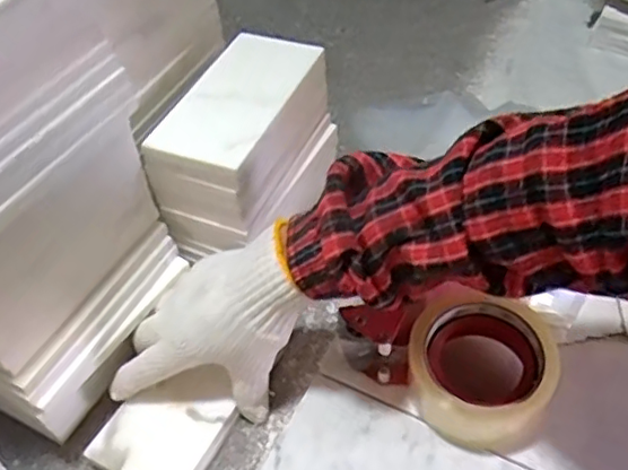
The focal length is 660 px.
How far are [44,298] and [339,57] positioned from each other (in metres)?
0.49

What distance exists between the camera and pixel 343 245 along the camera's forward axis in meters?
0.37

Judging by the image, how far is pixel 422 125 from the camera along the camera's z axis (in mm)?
652

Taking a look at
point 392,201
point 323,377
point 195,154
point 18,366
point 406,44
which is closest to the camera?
point 392,201

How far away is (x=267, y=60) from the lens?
0.52 meters

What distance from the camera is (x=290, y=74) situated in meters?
0.51

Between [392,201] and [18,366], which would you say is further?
[18,366]

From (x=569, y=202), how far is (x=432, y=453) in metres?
0.23

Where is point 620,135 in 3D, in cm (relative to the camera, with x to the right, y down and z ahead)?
(12.6, -4.1, 27.1)

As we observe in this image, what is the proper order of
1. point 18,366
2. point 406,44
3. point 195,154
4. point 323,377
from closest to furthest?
point 18,366 < point 195,154 < point 323,377 < point 406,44

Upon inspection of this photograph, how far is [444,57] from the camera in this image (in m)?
0.77

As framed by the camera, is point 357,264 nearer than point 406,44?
Yes

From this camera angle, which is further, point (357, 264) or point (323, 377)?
point (323, 377)

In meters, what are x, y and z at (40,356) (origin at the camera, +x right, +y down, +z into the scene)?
(-0.173, 0.077, 0.416)

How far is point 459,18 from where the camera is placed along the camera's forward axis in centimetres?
83.2

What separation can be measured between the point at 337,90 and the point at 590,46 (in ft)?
0.98

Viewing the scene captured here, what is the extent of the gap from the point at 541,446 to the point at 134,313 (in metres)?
0.30

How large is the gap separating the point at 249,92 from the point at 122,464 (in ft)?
0.92

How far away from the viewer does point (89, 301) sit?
44.6 cm

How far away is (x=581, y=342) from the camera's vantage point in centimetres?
49.8

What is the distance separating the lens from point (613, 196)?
0.889ft

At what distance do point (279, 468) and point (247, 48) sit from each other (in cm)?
32.0

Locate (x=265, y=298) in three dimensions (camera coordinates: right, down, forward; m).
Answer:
(-0.030, 0.040, 0.411)
